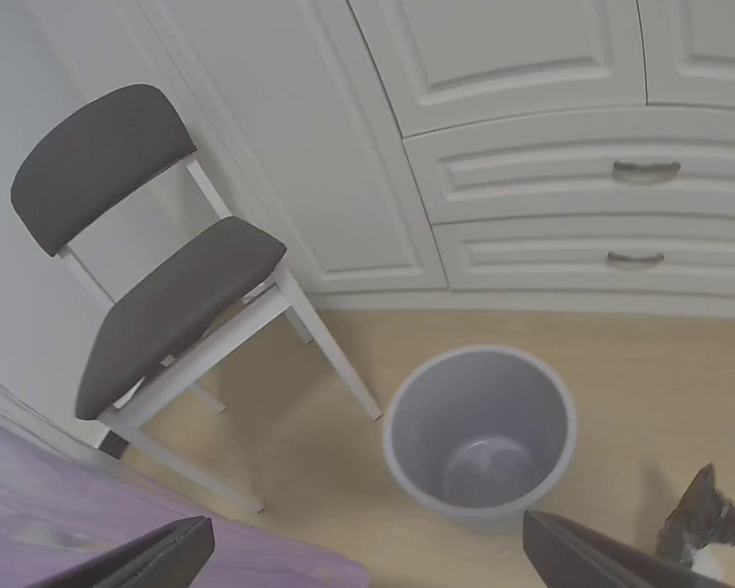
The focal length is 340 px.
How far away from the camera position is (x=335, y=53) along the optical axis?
51.6cm

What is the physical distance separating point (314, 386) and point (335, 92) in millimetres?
657

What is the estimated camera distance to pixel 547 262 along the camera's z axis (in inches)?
25.55

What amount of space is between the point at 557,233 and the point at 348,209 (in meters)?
0.43

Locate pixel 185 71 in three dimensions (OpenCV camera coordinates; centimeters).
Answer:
(-37.7, -48.8, 61.0)

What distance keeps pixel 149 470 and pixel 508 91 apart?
1263 millimetres

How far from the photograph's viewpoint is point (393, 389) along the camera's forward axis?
73.4 cm

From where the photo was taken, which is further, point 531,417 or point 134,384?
point 531,417

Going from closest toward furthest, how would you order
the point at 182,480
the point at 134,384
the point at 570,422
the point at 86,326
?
1. the point at 570,422
2. the point at 134,384
3. the point at 182,480
4. the point at 86,326

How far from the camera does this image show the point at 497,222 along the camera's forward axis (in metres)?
0.63

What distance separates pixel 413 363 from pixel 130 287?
3.283ft

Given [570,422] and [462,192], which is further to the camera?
[462,192]

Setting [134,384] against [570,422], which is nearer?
[570,422]

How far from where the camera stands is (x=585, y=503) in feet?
1.34

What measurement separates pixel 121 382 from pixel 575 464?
706mm

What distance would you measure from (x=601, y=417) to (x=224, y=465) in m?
0.86

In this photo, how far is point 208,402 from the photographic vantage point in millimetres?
865

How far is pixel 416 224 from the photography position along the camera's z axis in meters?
0.71

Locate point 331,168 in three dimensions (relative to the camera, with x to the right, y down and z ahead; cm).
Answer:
(-7.3, -25.9, 68.7)

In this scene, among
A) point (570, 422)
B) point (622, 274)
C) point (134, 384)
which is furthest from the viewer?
point (622, 274)

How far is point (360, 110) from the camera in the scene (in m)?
0.58

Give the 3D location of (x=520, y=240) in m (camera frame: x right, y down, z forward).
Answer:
(0.302, -0.111, 0.640)

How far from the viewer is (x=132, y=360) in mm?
381
